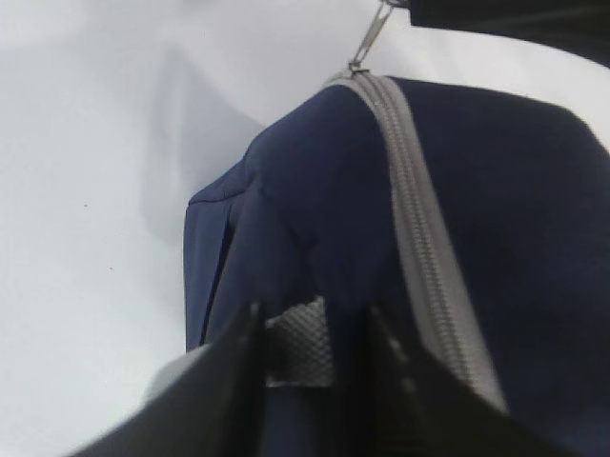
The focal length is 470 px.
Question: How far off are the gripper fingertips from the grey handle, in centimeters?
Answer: 2.1 centimeters

